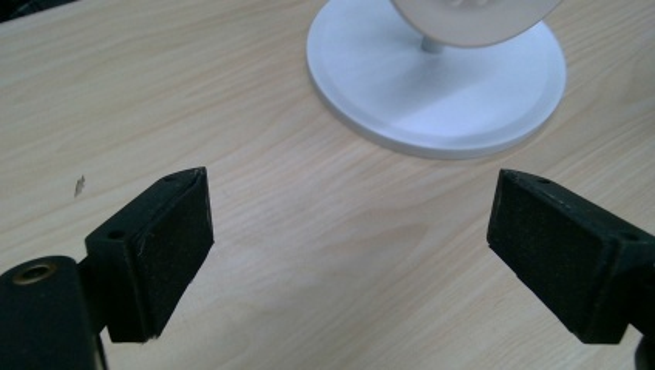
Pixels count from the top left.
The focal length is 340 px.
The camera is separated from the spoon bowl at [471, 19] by 20.8cm.
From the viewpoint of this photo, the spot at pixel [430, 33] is 20.5cm away.
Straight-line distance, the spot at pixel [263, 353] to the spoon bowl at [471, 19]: 23.3cm.
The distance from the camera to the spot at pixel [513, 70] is 26.5cm.
